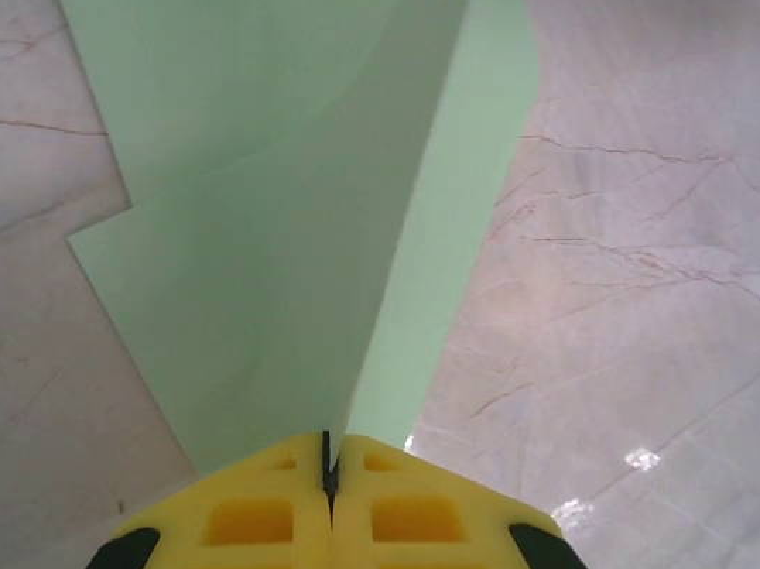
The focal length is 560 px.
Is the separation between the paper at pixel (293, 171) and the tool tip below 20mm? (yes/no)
no

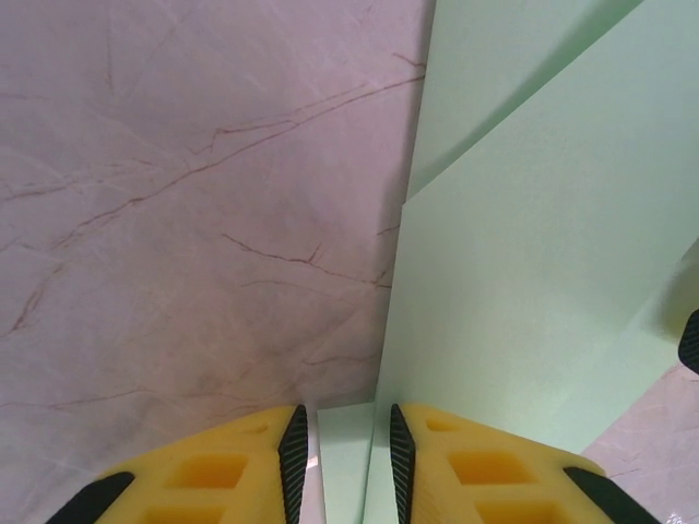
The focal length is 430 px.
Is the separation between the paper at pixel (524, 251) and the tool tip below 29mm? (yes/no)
no

